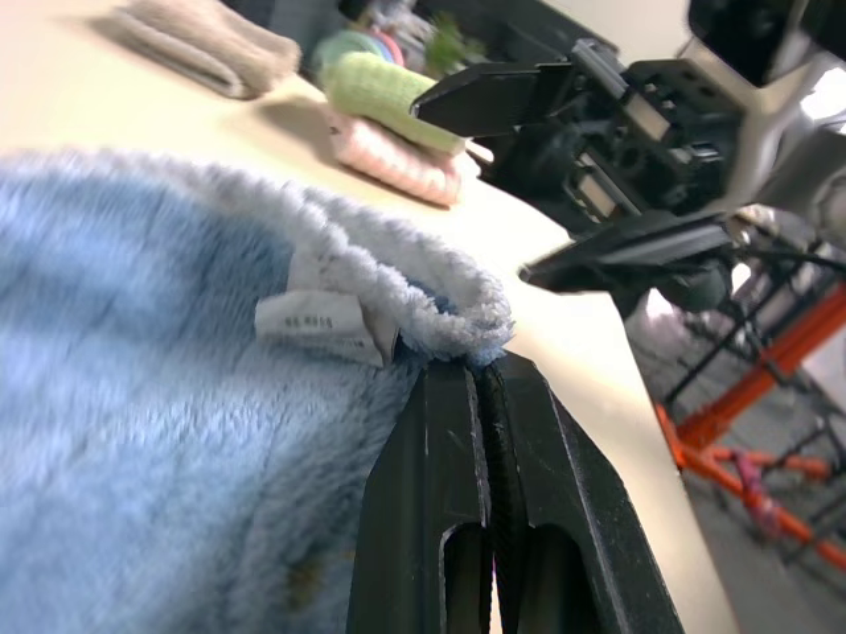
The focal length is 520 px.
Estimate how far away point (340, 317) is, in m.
0.098
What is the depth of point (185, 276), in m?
0.111
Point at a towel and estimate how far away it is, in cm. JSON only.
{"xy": [187, 458], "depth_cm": 9.2}
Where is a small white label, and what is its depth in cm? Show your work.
Location: (324, 320)
Edge pixels: (316, 348), (329, 292)
Apparent span = sqrt((329 - 316)^2 + (348 - 292)^2) = 57 px
Real span ≈ 1.2 cm
Distance from the camera = focal length * real span / apparent span = 520 * 1.2 / 57 = 10.9 cm
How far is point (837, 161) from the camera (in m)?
0.214
